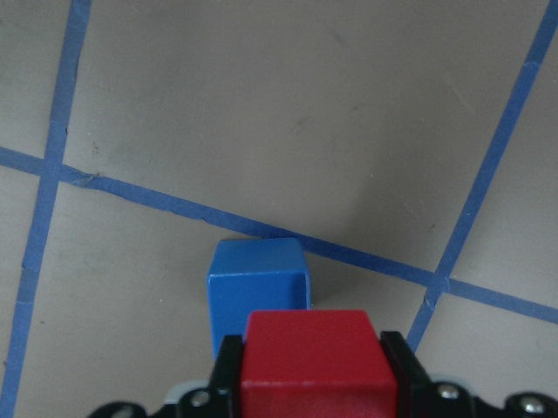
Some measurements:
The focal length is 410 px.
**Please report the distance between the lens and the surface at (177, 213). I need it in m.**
Around 0.232 meters.

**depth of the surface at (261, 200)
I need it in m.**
I'd estimate 0.233 meters.

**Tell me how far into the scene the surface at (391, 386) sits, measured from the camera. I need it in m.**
It's 0.122 meters away.

